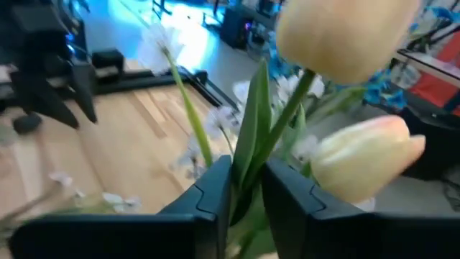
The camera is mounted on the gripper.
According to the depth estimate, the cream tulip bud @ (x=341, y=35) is 7.5 centimetres from the camera.
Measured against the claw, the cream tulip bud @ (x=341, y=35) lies right.
